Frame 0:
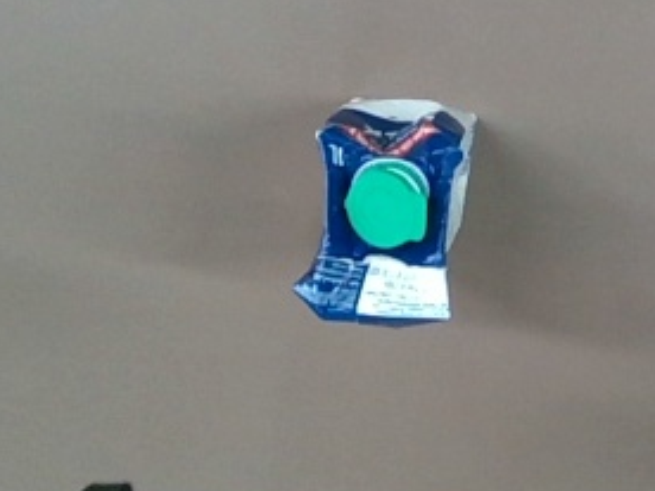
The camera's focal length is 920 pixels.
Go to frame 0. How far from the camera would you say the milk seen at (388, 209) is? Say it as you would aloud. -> three hundred fifty-six millimetres
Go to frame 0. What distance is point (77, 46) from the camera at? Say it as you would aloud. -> five hundred sixty-eight millimetres
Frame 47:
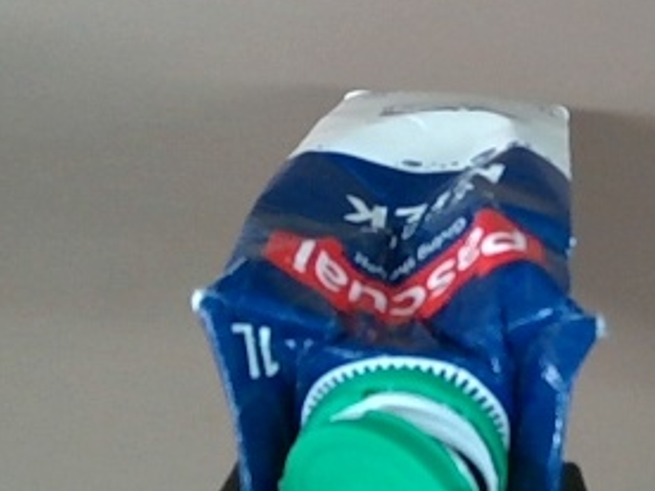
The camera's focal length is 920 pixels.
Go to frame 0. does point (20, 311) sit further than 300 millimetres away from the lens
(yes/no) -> yes
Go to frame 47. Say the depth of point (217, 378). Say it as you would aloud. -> four hundred seventy-eight millimetres
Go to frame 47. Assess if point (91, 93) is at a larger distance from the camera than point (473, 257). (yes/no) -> yes
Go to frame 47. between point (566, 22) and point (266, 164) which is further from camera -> point (266, 164)
